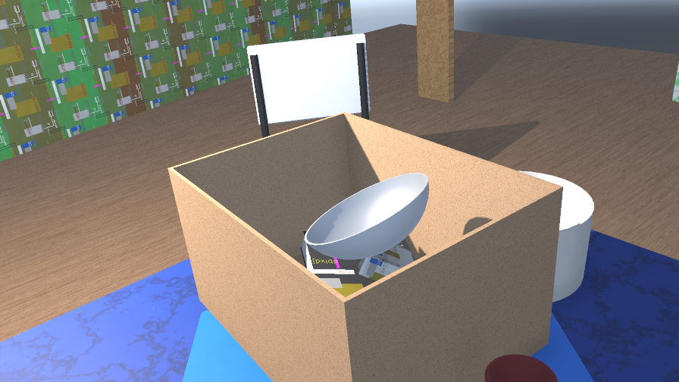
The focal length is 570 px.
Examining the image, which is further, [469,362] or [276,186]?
[276,186]

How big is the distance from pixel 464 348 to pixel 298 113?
1.60 m

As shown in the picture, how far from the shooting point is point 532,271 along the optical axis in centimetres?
63.8

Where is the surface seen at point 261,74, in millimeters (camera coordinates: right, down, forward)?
(-278, -416, 2034)

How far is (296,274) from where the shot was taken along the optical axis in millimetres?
532

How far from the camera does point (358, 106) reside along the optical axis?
83.70 inches

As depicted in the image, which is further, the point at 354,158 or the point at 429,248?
the point at 354,158

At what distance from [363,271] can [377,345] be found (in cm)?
18.5

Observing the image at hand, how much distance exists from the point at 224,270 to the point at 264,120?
143.6 cm

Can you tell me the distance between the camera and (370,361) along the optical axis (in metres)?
0.52

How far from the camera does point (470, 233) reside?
55.1 cm

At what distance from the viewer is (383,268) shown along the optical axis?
2.274 feet

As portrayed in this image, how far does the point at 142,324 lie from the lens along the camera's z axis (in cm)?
82.6

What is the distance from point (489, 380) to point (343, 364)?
0.543 feet

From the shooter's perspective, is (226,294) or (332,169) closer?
(226,294)

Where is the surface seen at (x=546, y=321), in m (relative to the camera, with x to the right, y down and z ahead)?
(0.254, 0.160, 0.696)

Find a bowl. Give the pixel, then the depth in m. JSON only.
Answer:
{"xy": [367, 215], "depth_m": 0.766}

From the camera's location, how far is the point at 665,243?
2.17 meters
